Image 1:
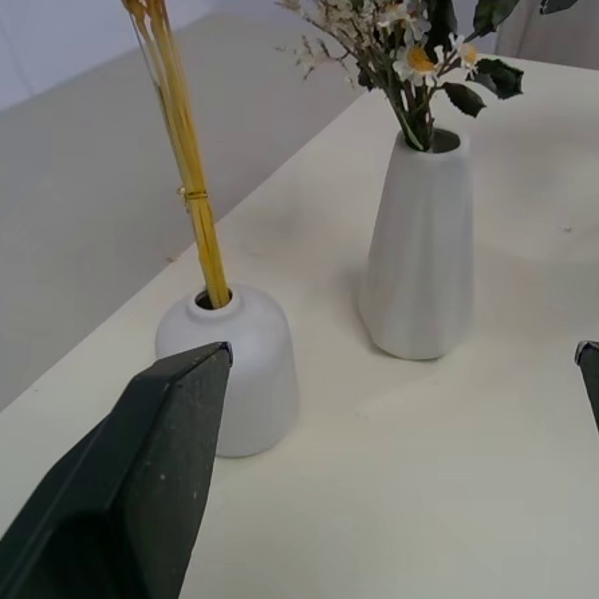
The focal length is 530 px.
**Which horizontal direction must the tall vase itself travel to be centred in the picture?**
left

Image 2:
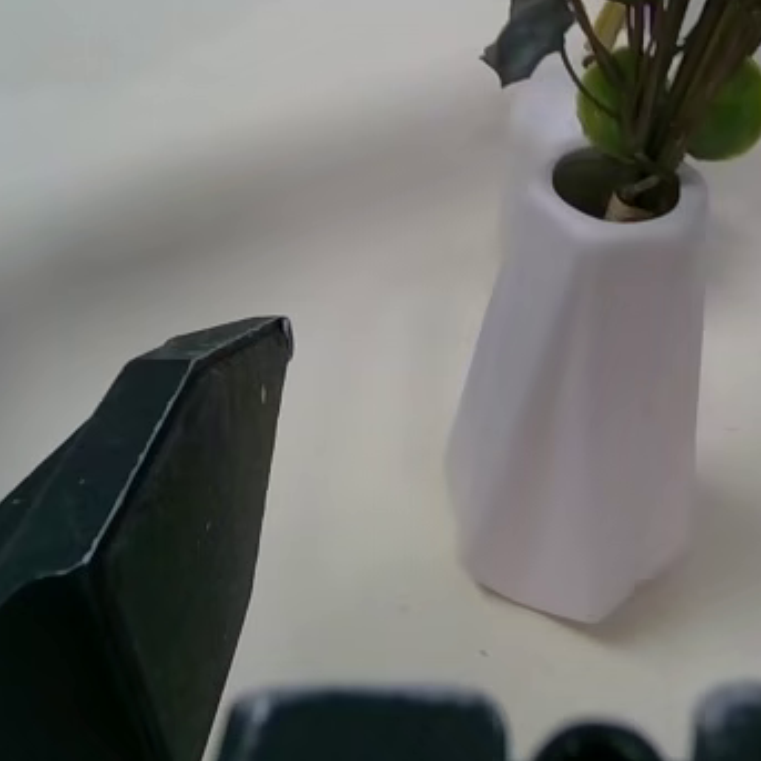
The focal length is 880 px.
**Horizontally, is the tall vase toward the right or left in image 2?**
right

